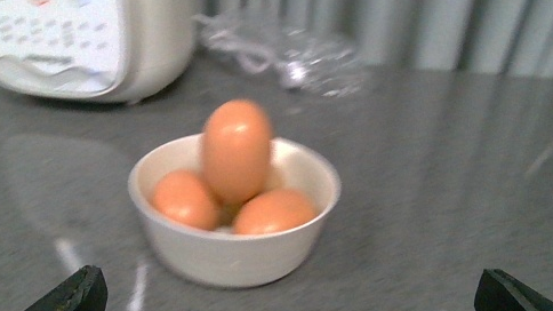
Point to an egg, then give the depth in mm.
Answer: (235, 149), 249 mm
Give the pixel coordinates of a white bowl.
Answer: (223, 254)
